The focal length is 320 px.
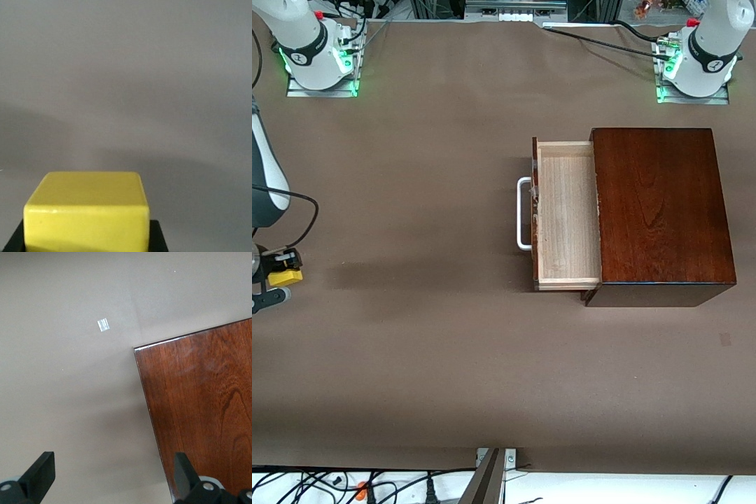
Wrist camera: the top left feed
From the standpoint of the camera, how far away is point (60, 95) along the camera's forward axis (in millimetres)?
250

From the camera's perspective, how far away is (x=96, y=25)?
0.766 ft

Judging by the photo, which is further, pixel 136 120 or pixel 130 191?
pixel 136 120

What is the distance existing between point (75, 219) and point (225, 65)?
174mm

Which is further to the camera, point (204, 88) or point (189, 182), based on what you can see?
point (189, 182)

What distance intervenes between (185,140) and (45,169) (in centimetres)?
11.8

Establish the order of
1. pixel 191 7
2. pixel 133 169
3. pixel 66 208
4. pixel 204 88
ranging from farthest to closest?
pixel 133 169 → pixel 204 88 → pixel 191 7 → pixel 66 208

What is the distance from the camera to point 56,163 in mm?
269

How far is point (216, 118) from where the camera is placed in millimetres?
260

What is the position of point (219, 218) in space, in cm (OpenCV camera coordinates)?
(8.3, 8.2, 29.1)

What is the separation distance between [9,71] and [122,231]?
0.17 meters

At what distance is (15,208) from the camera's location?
0.928 ft

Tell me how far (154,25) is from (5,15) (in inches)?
4.29

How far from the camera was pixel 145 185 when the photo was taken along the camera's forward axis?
27.8cm

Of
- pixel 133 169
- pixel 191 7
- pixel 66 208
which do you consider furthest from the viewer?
pixel 133 169

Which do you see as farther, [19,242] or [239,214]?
[239,214]

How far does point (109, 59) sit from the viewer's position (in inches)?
9.53

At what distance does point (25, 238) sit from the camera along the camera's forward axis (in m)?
0.13

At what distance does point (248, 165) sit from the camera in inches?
10.79

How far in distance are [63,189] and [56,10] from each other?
14.1cm

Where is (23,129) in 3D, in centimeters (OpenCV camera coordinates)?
(-8.4, 0.2, 25.8)

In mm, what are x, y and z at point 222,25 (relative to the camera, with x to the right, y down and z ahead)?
(70, -73, 236)
